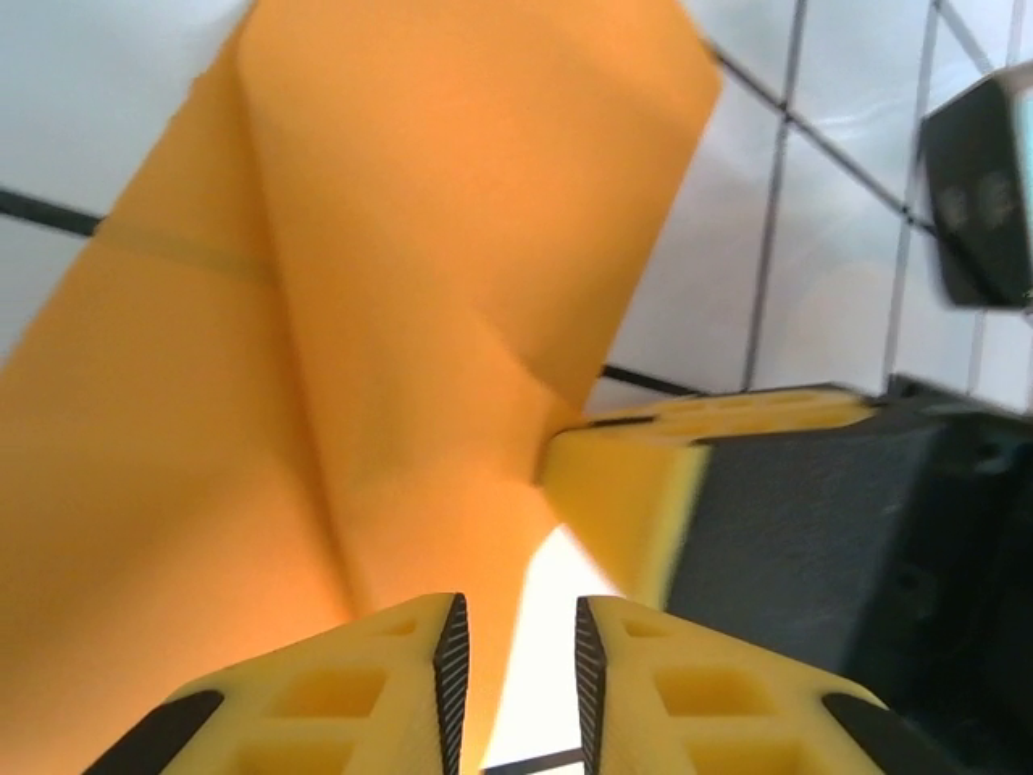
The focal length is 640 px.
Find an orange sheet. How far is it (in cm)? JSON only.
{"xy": [284, 396], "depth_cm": 11.6}
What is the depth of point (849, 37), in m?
0.235
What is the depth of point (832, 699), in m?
0.062
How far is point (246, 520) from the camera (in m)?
0.113
